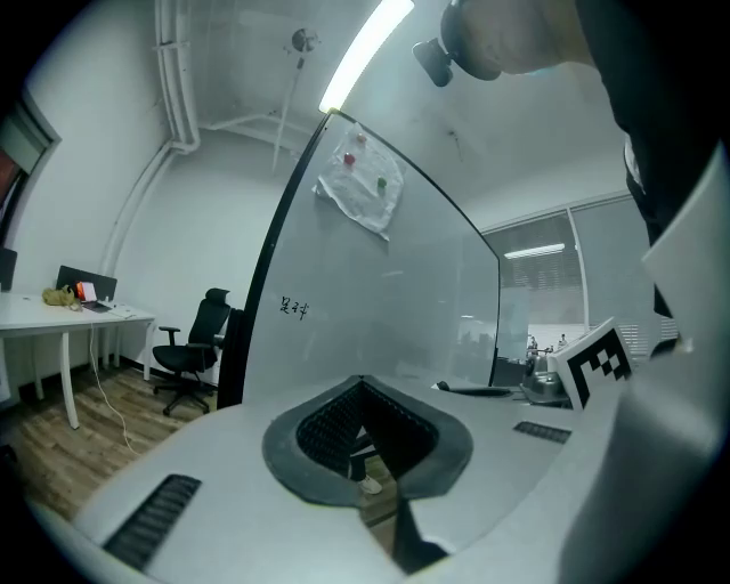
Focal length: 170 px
The estimated depth of the spot at pixel 497,283 from the camera is 90.3 centimetres.
Along the camera's viewing axis, the spot at pixel 302,242 is 29.3 centimetres out.
The segment joining the spot at pixel 217,215 and the spot at pixel 292,258 has a length of 223.0 centimetres.
The distance from the camera to the spot at pixel 480,180 is 188.9 centimetres.
